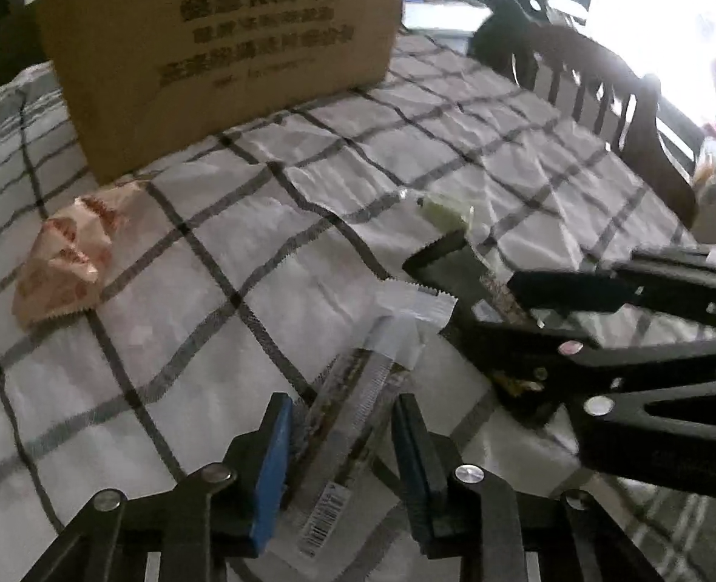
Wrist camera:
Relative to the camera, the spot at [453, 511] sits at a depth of 7 cm.
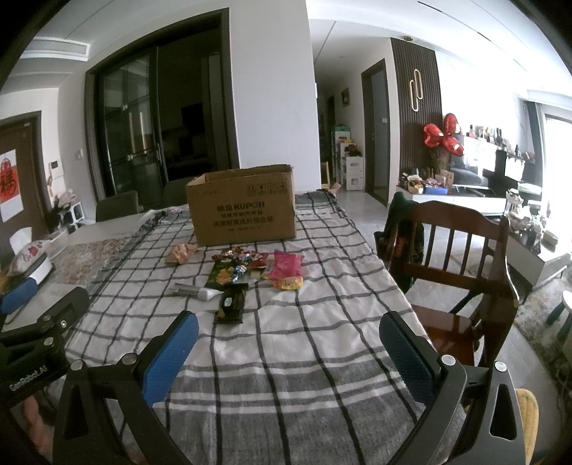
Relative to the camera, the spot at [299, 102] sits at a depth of 133 cm.
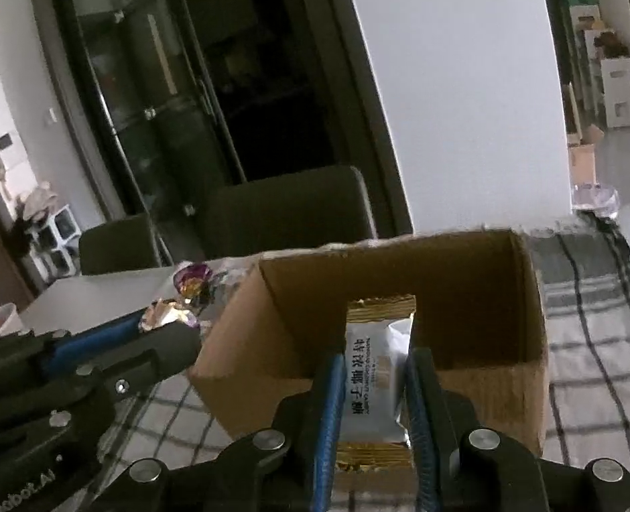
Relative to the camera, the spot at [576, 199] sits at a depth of 144 cm.
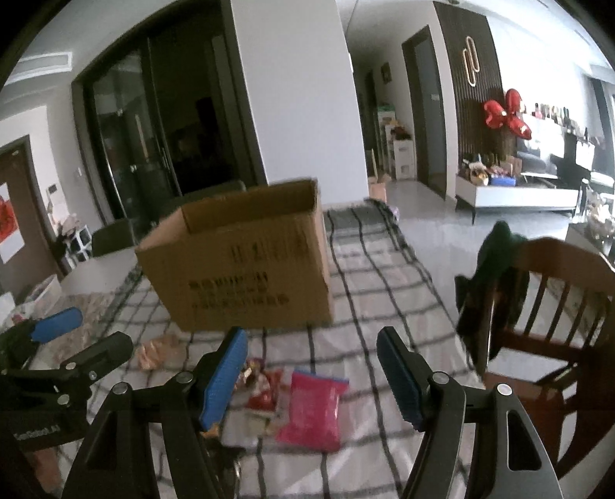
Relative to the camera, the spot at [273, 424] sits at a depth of 18 cm.
